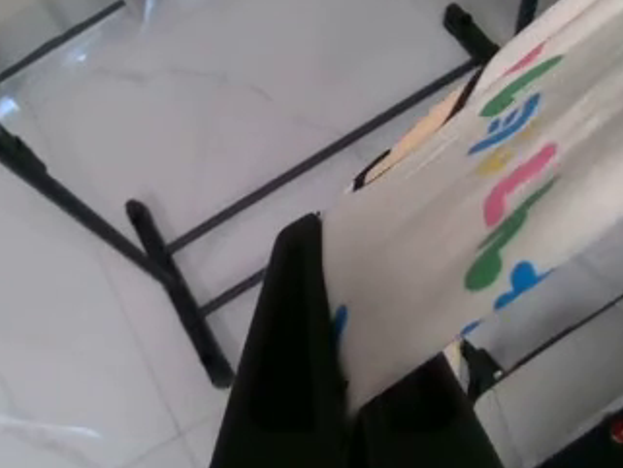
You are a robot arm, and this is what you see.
sensor-to-pixel column 169, row 216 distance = 116.3 cm.
pixel column 243, row 268 camera distance = 110.3 cm.
measured depth of pixel column 414, row 92 = 119.2 cm.
depth diff pixel column 84, row 109 - pixel column 18, row 397 = 21.4 cm.
depth to pixel column 330, row 86 = 121.8 cm.
viewer distance to pixel column 57, row 282 = 113.6 cm.
pixel column 414, row 92 → pixel column 18, row 397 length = 89.9 cm.
